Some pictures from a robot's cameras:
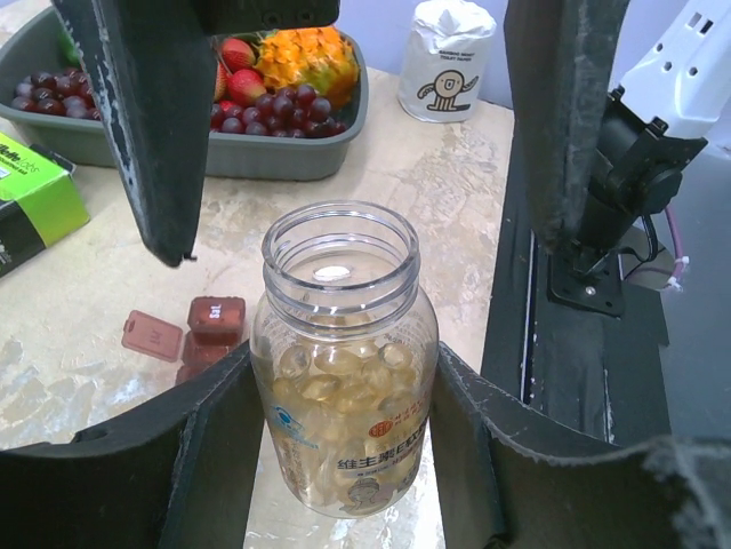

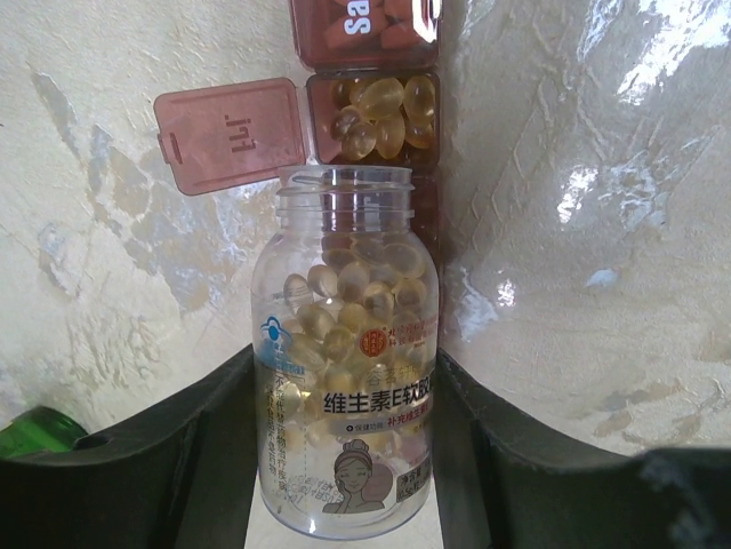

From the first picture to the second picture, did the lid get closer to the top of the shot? Yes
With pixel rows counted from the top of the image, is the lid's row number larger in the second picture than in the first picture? No
